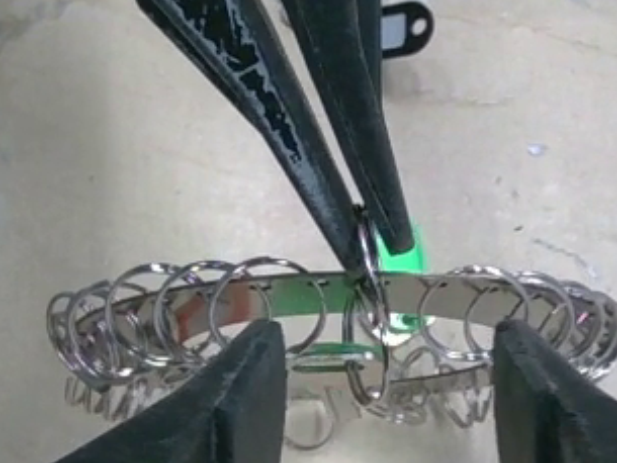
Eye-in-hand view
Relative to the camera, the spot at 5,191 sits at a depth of 32.6 cm.
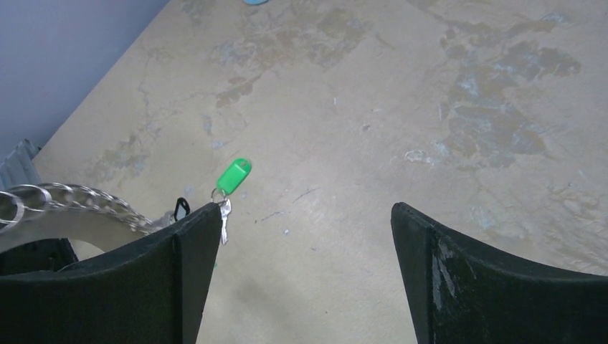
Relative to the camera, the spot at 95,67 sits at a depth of 56.4 cm.
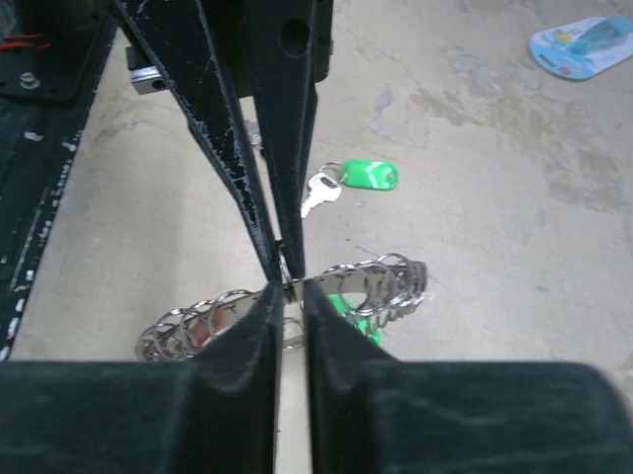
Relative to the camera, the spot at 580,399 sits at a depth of 3.3 cm.
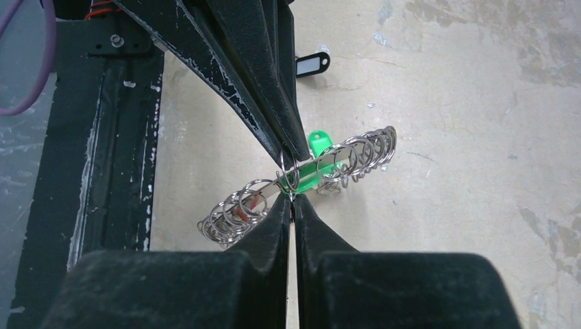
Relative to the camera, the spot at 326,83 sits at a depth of 32.5 cm.
